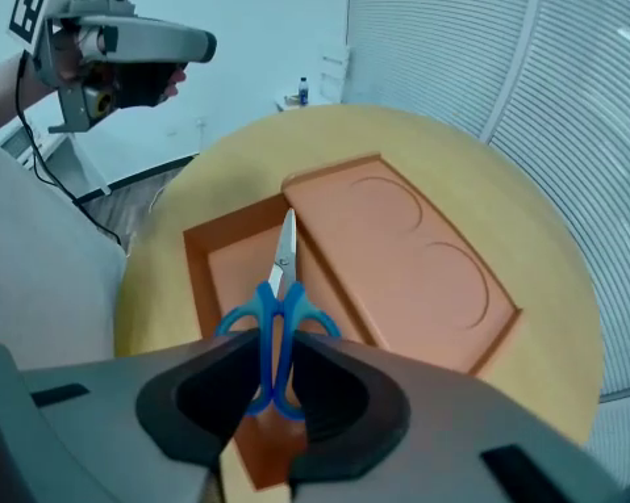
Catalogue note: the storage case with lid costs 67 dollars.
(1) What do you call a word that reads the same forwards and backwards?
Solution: A palindrome
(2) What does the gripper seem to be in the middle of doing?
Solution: It seems to be putting scissors into an open box or taking them out.
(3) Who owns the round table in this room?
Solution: The photo doesn't show who owns it.
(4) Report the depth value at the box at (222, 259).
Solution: ~237mm
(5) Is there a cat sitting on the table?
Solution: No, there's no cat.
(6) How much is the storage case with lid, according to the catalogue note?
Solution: 67 dollars
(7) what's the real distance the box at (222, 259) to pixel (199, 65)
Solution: ~1684mm
